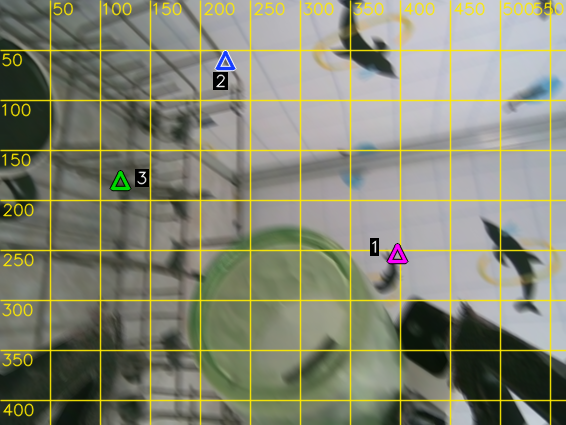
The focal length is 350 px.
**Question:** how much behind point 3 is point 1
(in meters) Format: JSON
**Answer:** {"value_m": 0.299}

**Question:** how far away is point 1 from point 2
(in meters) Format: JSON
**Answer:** {"value_m": 0.509}

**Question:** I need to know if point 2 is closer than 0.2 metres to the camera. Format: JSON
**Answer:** {"value": false}

